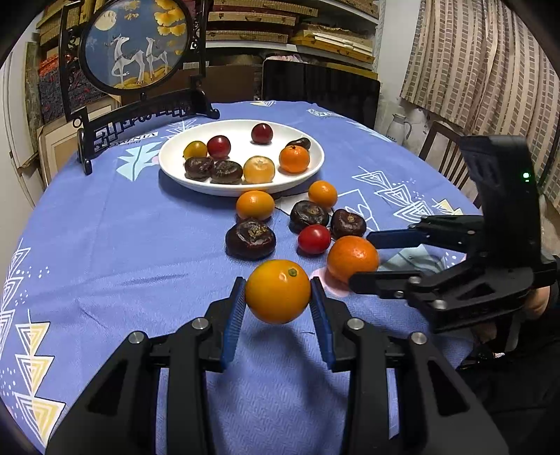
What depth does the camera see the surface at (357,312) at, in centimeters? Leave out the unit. 16.4
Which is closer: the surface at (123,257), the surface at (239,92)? surface at (123,257)
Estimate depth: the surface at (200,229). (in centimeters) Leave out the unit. 22.0
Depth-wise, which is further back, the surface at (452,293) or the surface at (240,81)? surface at (240,81)
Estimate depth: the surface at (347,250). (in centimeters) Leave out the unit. 17.0
